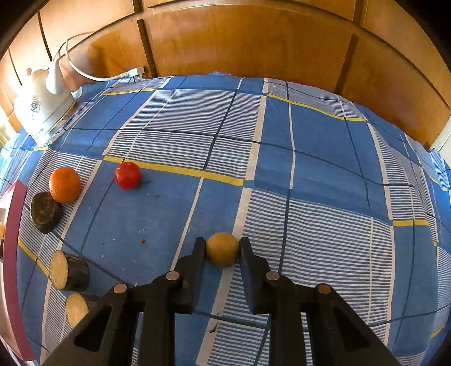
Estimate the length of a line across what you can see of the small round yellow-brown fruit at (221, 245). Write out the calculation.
True size: about 2.4 cm
Edges: (217, 267), (225, 232)
Size in the image = sqrt((225 - 217)^2 + (267 - 232)^2) = 36 px
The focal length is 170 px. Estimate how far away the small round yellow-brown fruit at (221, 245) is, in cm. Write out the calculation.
Depth = focal length * true size / size in the image = 170 * 2.4 / 36 = 11.3 cm
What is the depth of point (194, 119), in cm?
18.9
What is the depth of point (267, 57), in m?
0.225
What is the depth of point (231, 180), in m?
0.147
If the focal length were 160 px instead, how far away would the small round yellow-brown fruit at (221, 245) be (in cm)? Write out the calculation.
Depth = focal length * true size / size in the image = 160 * 2.4 / 36 = 10.7 cm
